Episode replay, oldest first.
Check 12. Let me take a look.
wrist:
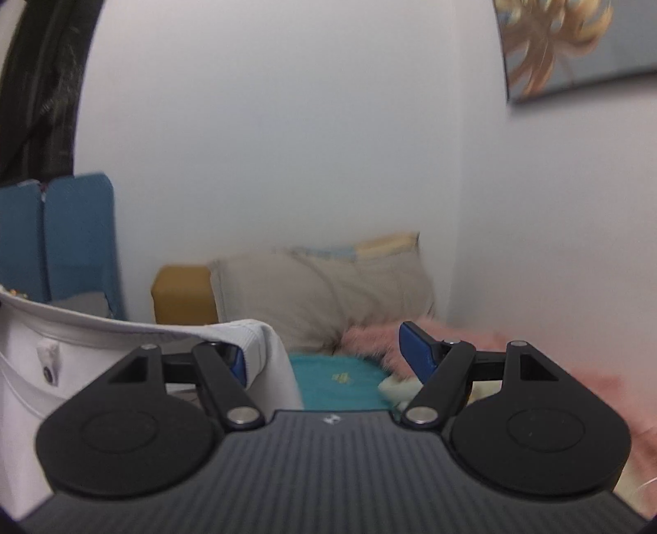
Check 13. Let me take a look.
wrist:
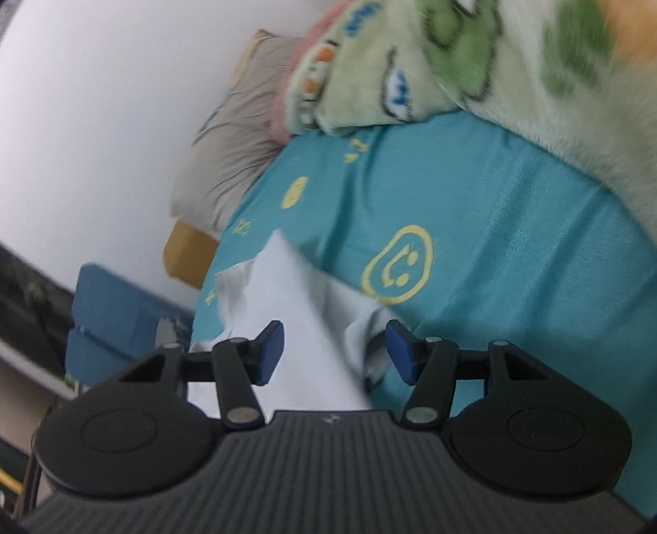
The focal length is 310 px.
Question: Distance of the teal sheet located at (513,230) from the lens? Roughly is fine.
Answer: approx. 0.15 m

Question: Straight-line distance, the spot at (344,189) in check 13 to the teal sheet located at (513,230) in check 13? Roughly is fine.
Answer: approx. 0.23 m

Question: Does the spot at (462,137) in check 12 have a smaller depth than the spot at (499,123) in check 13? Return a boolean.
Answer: false

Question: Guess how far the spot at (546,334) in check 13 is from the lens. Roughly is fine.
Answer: approx. 0.12 m

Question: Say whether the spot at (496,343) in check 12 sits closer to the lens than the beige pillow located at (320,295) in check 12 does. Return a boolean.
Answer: true

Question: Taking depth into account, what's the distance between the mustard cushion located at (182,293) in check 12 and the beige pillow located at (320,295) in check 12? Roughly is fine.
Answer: approx. 0.44 m

